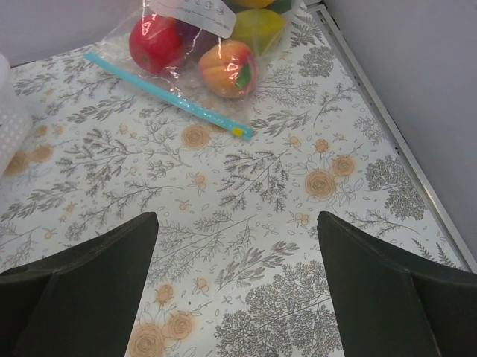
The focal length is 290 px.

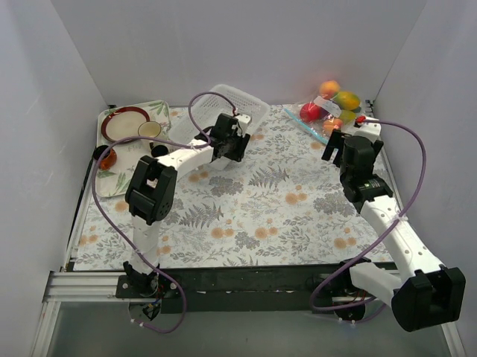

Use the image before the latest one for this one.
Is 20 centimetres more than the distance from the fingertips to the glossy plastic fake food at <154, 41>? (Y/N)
N
